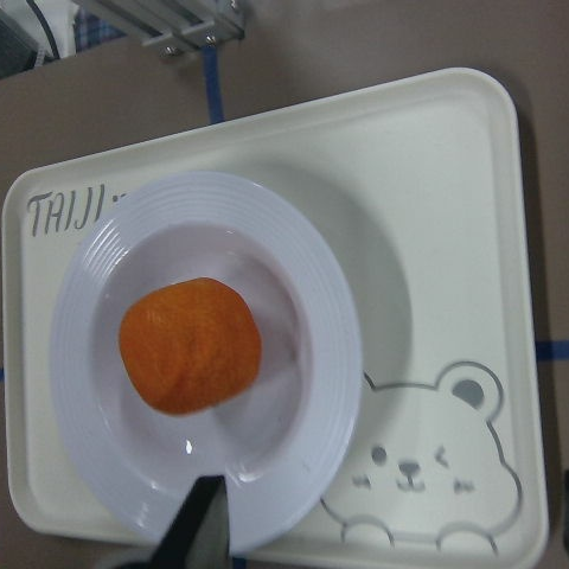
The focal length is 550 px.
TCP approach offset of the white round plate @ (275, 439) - 16.3 centimeters.
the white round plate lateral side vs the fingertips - Left.
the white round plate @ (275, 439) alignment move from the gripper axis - Left by 5.7 centimeters, down by 5.3 centimeters.
